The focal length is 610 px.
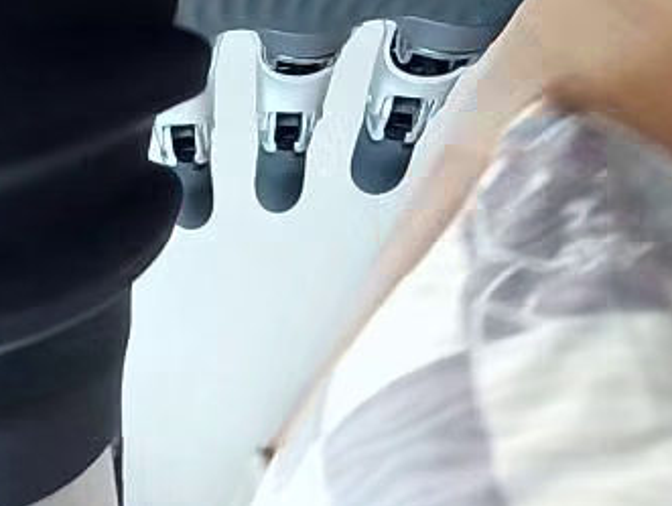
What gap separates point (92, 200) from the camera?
58 millimetres

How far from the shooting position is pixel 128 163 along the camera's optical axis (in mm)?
61

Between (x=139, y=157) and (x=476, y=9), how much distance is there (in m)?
0.07

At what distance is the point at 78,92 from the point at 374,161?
0.15 metres

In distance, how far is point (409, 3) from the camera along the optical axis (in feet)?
0.32

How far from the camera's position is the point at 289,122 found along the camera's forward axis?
0.573 ft

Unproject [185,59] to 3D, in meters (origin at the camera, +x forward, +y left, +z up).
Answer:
(0.063, 0.016, 0.021)

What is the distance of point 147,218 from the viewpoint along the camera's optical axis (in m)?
0.06

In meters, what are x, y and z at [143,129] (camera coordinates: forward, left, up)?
(0.061, 0.020, 0.013)

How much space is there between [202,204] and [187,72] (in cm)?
12.0

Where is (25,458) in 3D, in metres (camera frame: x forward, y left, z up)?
(0.065, 0.035, -0.024)

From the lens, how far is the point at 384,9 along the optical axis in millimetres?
100

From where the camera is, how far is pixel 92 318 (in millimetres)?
61

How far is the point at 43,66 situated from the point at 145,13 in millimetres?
13

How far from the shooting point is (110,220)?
0.06m

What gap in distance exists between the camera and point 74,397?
0.07 meters
